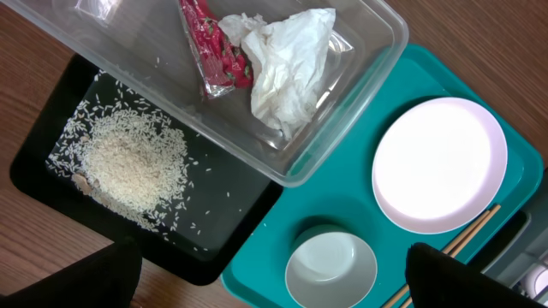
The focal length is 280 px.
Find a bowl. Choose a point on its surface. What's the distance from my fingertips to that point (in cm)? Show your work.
Where the fingertips would meet: pixel (272, 253), depth: about 9.5 cm
Bowl: pixel (331, 264), depth: about 40.7 cm
Ahead = object depth - fingertip depth = 40.7 - 9.5 = 31.2 cm
Right of the fingertips: about 8.4 cm
Down from the fingertips: about 12.7 cm
Straight-line distance = sqrt(ahead^2 + right^2 + down^2) = sqrt(31.2^2 + 8.4^2 + 12.7^2) = 34.7 cm
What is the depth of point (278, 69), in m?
0.296
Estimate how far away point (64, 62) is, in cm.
32.7
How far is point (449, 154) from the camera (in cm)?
38.2
